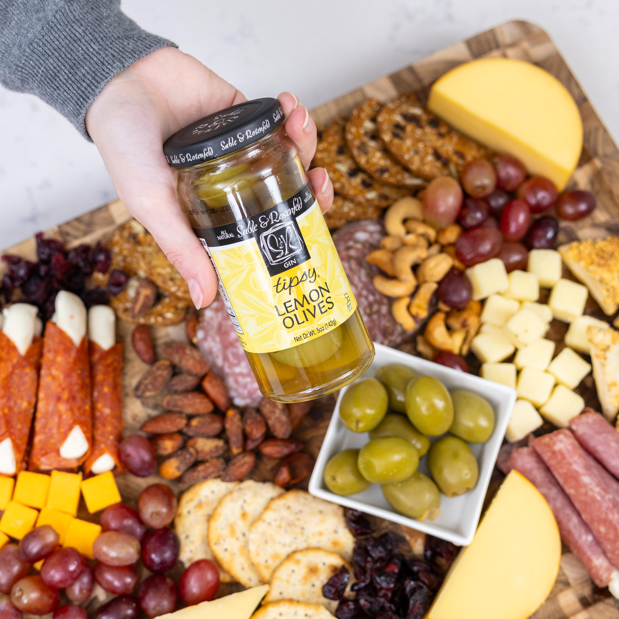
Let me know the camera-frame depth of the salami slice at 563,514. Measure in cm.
43.5 cm
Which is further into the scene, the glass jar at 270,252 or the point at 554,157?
the point at 554,157
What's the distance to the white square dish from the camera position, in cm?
42.2 cm
